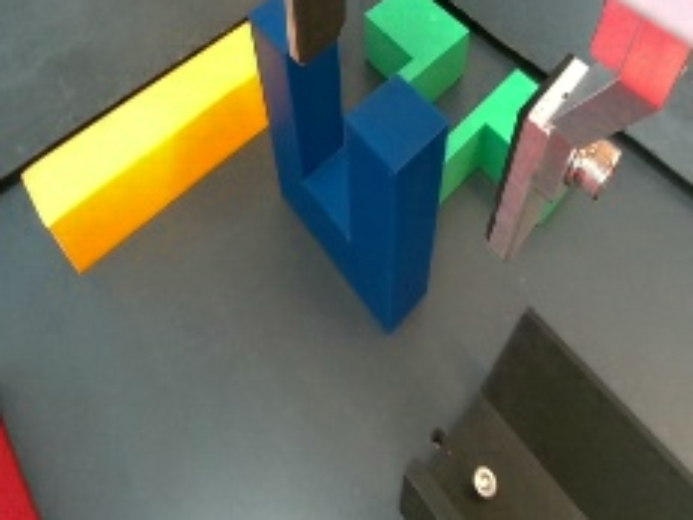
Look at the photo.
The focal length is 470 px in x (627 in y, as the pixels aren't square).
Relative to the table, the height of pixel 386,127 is 10 cm.
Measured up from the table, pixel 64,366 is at 0 cm.
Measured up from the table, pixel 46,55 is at 4 cm.
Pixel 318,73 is 8 cm above the table.
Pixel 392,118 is 10 cm above the table.
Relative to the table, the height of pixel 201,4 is 2 cm.
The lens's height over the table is 23 cm.
